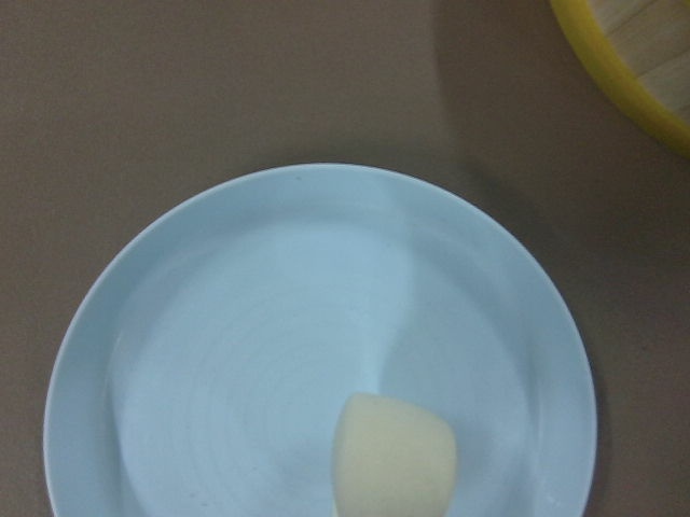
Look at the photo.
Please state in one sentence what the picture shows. The picture shows a pale, rounded food item resembling a steamed bun on a light blue plate, with part of a yellow-rimmed object nearby.
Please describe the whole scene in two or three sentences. A round, light blue plate rests on a plain brownish surface and is cut off by the bottom edge of the picture. A smooth, cream-coloured item that looks like a bun sits on it. In the upper right corner, part of a round object with a yellow rim and a wooden-looking slatted interior is visible.
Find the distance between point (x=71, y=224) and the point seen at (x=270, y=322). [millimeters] 80 mm
